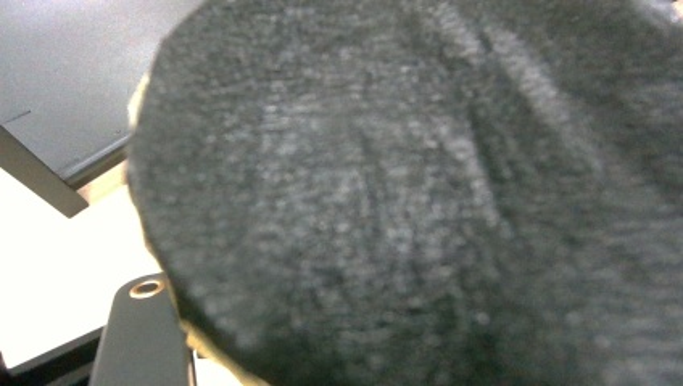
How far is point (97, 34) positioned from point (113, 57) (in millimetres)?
27

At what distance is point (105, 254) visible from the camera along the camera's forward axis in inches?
6.12

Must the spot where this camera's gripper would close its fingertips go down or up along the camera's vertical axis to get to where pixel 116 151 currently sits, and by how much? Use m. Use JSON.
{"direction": "up", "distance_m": 0.027}

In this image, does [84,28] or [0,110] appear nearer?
[0,110]

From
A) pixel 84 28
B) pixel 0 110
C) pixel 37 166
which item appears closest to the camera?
pixel 37 166

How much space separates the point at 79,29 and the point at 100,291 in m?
0.175

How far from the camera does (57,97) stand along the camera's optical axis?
0.188 m

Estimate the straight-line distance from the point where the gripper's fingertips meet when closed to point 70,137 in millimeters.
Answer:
162

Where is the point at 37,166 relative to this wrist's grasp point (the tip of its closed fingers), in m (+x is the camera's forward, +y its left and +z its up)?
(0.023, 0.129, 0.018)

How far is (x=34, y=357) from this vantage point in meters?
0.132

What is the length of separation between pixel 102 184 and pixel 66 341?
7.1cm

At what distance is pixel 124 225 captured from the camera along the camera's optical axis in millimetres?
164

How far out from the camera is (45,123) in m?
0.179

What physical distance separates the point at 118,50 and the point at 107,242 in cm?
12.4

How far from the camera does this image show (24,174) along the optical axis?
13.5 centimetres

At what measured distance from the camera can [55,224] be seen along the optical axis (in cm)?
16.1

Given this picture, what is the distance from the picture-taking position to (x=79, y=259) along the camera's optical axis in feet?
0.504

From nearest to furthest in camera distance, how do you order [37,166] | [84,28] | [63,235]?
[37,166], [63,235], [84,28]

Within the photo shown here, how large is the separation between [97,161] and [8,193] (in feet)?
0.159

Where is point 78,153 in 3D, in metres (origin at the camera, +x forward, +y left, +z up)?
(0.169, 0.128, 0.019)

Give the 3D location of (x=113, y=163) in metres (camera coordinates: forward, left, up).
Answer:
(0.169, 0.111, 0.015)

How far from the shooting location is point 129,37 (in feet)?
0.709

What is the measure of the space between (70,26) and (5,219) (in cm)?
13.4

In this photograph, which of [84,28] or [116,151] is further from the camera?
[84,28]

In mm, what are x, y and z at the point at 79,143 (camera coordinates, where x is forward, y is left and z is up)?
(172, 130, 25)
